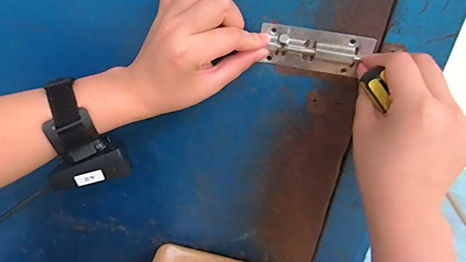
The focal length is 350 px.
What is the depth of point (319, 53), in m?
0.271
